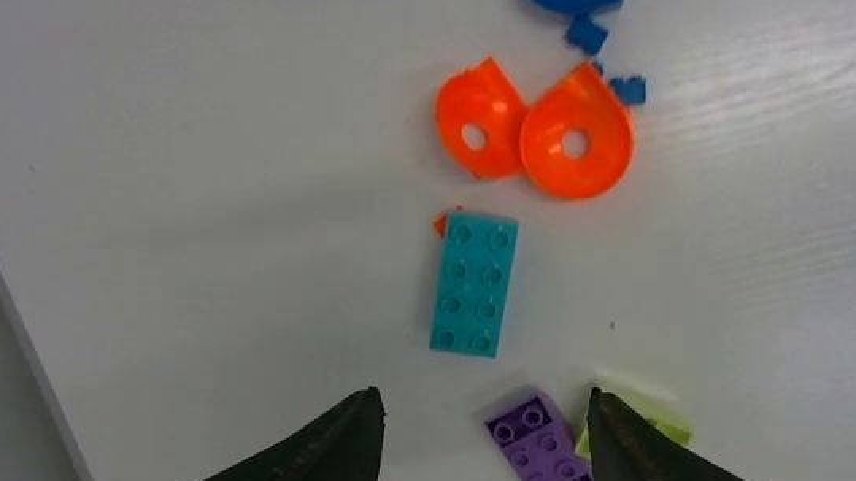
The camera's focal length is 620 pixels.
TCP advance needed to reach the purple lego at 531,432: 0.069m.
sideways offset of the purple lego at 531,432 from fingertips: 0.017m to the right.
